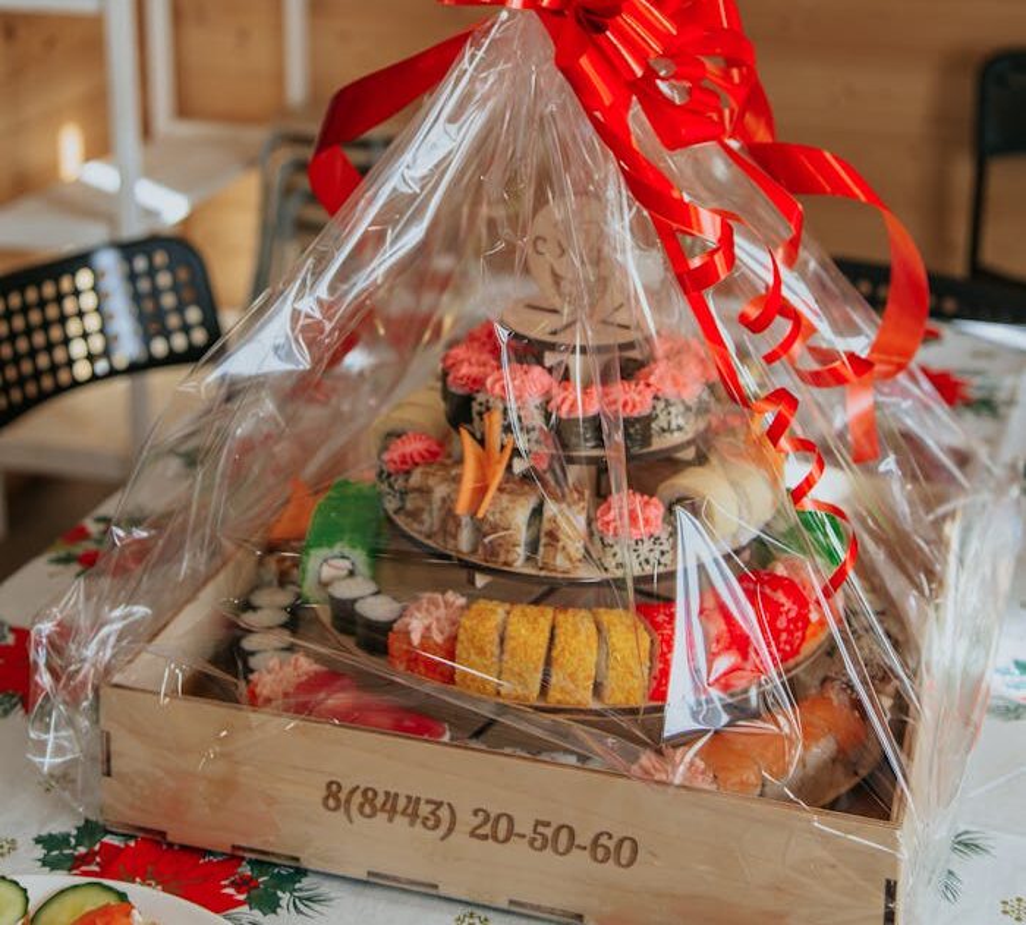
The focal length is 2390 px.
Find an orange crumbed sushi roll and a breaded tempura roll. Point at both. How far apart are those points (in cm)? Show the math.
Orange crumbed sushi roll: pixel (572, 658), depth: about 115.4 cm
Breaded tempura roll: pixel (525, 651), depth: about 115.7 cm
Gap in the image plane: about 2.3 cm
Depth gap = 115.7 - 115.4 = 0.3 cm
Straight-line distance = sqrt(gap in the image plane^2 + depth gap^2) = sqrt(2.3^2 + 0.3^2) = 2.3 cm
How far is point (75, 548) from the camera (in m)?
1.51
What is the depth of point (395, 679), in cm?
117.9
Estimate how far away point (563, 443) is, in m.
1.21
